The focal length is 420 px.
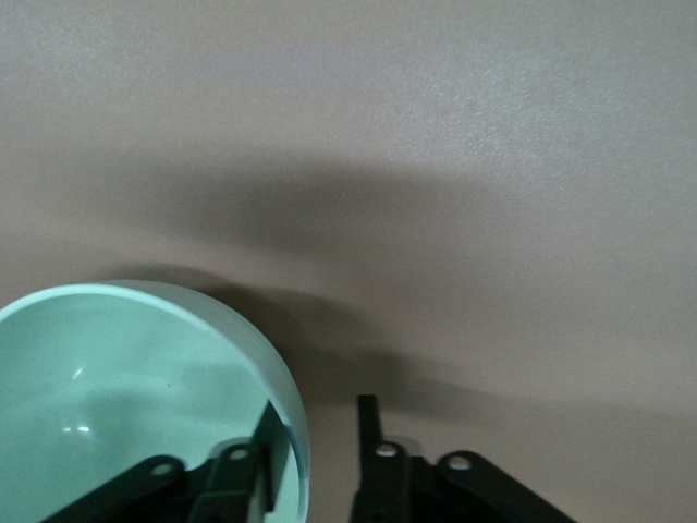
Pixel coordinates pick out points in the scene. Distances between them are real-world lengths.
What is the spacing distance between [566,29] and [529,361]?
12.4cm

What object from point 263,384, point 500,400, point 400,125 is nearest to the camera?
point 263,384

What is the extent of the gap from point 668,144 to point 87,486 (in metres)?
0.27

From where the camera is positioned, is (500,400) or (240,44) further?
(500,400)

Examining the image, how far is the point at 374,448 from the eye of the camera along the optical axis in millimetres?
120

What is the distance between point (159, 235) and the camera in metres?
0.18

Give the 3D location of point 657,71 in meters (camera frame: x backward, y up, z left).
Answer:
(-0.142, 0.065, -0.104)

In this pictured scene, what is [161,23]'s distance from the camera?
0.16 m

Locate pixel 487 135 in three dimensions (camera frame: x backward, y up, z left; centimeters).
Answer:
(-15.4, 4.7, -5.0)

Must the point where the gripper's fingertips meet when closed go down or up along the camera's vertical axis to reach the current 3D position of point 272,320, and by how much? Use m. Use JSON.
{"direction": "up", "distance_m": 0.035}

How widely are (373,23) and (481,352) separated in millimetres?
134

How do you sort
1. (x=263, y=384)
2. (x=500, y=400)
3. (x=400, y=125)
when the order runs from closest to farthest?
(x=263, y=384) < (x=400, y=125) < (x=500, y=400)

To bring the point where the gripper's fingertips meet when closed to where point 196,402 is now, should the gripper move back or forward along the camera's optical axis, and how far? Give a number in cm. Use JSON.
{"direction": "forward", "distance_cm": 2.4}

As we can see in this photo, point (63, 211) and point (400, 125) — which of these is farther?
point (63, 211)

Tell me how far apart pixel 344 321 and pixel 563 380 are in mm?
94

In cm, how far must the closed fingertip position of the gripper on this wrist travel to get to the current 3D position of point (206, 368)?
5.8

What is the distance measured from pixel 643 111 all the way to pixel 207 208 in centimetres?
16.7

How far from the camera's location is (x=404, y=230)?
0.17 meters

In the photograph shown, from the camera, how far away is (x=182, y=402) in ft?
0.62

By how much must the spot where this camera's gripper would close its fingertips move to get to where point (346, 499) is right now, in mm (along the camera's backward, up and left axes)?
(-36, -53, -9)

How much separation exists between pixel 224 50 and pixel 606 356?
19.2cm

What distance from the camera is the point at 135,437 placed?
193 millimetres

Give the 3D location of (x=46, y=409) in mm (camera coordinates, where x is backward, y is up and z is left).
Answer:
(-181, -63, 133)

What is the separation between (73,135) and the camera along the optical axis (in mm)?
175

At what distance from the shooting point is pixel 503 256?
0.537 ft

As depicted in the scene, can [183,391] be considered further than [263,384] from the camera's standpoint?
Yes

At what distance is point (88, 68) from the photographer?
167 mm
